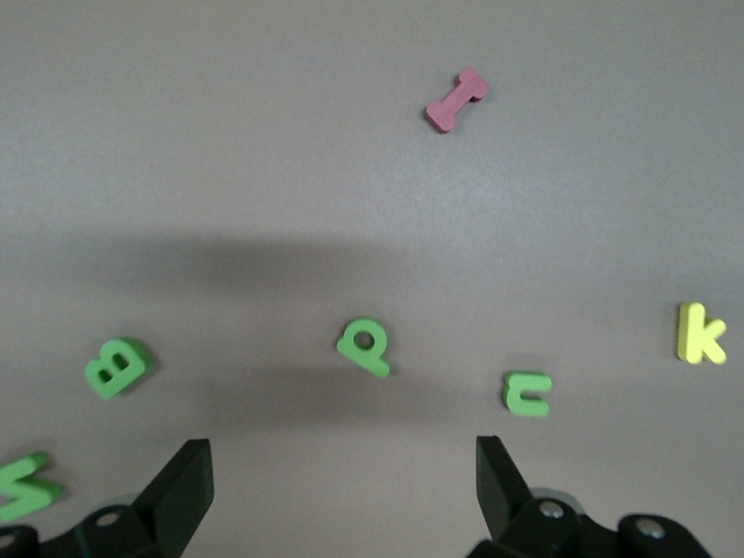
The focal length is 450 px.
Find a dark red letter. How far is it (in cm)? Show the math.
Location: (456, 100)
Opposite edges: (432, 125), (480, 77)
Span in pixels = sqrt((480 - 432)^2 + (125 - 77)^2) = 68 px
Real span: about 3.5 cm
Distance = focal length * real span / span in pixels = 450 * 3.5 / 68 = 23.2 cm
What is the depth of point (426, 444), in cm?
25.5
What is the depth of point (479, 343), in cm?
25.0
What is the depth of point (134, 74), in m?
0.232
